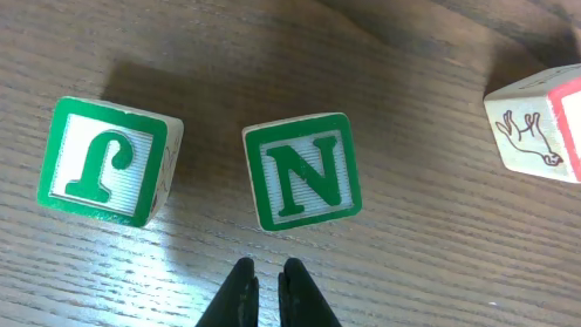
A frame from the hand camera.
Operator: Tell me the distance from the viewpoint to the block near (574,120). Measure in mm. Just the number.
Robot: 114
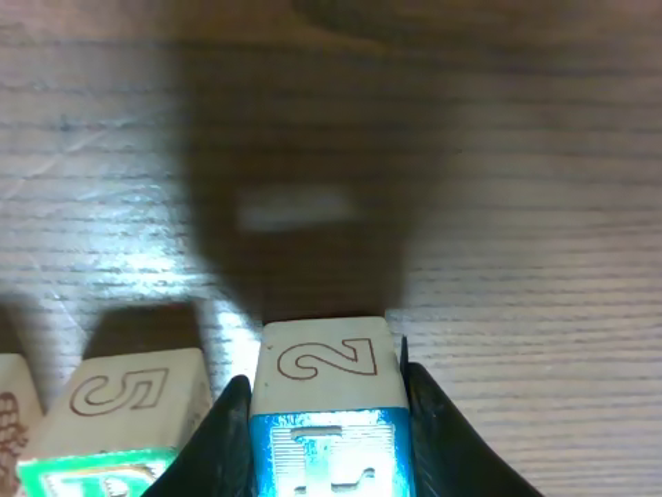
Operator: Tell me the distance from the viewpoint to the spot at pixel (560,163). Measure in mm. Just the number.
Robot: 100
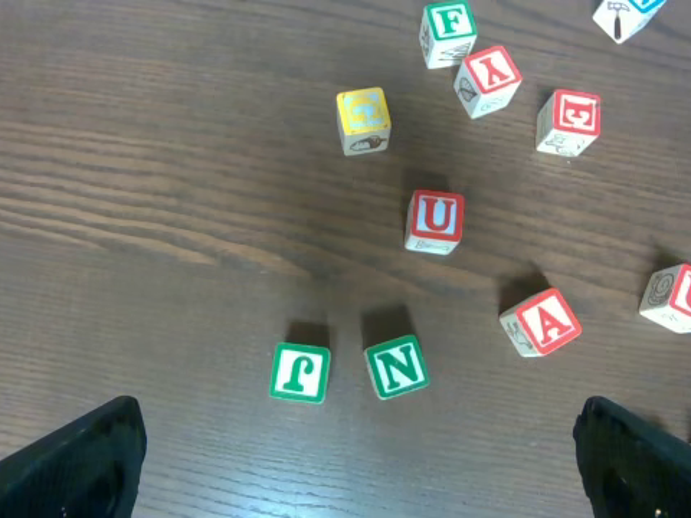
Operator: Tell me the distance from the viewpoint to the block near (540,320). Measure in mm. Just the number.
Robot: 263
